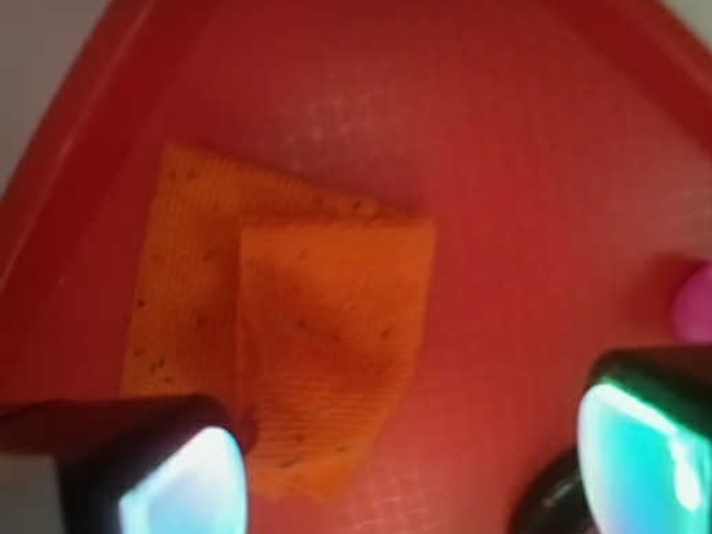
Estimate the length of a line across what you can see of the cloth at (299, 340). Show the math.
True size ≈ 8.0 cm
Edge pixels: (135, 297), (412, 371)
Apparent size = √((412 − 135)² + (371 − 297)²) = 287 px
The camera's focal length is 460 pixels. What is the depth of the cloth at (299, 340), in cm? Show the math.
Distance = focal length × true size / apparent size = 460 × 8.0 / 287 = 12.8 cm
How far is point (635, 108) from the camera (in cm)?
13.5
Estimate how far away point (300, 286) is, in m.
0.119
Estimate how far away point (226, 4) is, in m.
0.111
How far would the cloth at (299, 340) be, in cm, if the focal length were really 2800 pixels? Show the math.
Distance = focal length × true size / apparent size = 2800 × 8.0 / 287 = 78.0 cm
